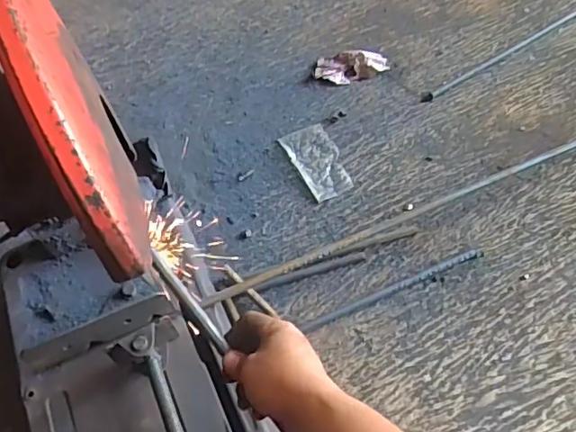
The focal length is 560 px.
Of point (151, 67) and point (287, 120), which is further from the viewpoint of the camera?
point (151, 67)

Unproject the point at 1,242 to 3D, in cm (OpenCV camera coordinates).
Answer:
(-44.3, 4.1, 86.0)

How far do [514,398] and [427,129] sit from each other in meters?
0.431

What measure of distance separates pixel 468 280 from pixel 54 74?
60.4cm

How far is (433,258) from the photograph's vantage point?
0.790 meters

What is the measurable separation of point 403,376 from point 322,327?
0.403ft

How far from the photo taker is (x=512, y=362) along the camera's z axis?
0.710 meters

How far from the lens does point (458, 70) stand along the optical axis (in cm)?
97.1

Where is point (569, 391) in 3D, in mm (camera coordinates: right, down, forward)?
(346, 215, 685)

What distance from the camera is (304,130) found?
93.2 cm

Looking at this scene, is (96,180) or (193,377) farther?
(193,377)

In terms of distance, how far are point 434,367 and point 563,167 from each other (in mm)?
378

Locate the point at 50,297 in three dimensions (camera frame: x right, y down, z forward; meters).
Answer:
(-0.310, 0.107, 0.728)

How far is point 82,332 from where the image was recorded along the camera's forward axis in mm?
662

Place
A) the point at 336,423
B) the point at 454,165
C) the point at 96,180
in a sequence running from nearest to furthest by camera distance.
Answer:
the point at 96,180 < the point at 336,423 < the point at 454,165

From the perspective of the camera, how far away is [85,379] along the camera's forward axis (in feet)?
2.190

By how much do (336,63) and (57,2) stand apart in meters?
0.612

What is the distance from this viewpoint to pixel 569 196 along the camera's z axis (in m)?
0.823

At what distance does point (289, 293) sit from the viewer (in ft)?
2.550

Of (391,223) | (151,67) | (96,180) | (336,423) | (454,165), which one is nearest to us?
(96,180)

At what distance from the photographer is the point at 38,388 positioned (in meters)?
0.664

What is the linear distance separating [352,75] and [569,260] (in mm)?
468

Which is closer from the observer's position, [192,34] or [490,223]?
[490,223]
